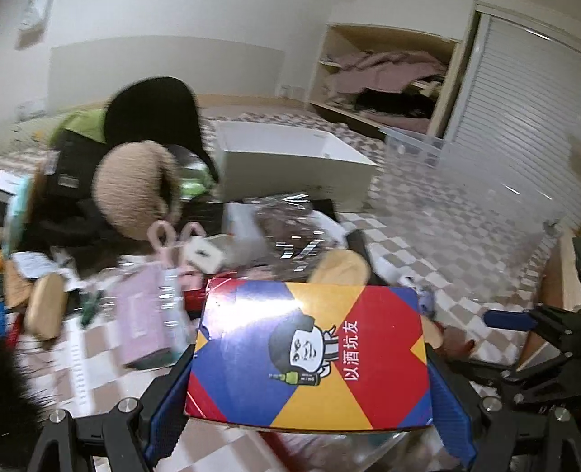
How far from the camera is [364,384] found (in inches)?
3.21

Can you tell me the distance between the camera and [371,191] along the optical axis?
2.420 ft

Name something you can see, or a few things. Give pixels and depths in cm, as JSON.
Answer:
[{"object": "flat box", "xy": [310, 351], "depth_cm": 9.0}]

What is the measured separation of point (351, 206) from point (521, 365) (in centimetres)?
44.7

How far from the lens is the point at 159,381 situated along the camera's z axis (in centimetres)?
7.8

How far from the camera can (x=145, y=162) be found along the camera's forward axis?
34.2 cm

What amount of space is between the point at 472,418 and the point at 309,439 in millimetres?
154

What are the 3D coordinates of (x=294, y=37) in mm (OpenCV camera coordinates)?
(3, -1088, 1234)

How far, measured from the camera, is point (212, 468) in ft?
0.515

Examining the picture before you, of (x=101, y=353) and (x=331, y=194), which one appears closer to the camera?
(x=101, y=353)

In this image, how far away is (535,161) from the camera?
27.23 inches

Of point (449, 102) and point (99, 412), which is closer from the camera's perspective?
point (99, 412)

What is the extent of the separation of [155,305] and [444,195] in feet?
1.471

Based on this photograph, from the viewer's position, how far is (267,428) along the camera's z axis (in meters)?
0.076

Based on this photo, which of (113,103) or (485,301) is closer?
(113,103)

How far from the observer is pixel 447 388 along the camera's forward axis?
0.227 ft

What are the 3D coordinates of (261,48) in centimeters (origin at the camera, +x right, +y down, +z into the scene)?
(-16.0, -97.1, 118.6)

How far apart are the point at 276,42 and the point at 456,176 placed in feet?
4.212
